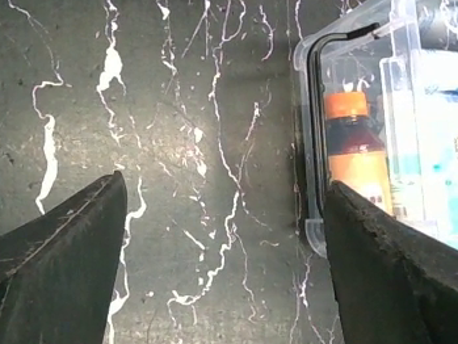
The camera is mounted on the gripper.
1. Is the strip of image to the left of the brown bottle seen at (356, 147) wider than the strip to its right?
Yes.
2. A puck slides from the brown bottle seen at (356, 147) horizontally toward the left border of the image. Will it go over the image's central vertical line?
Yes.
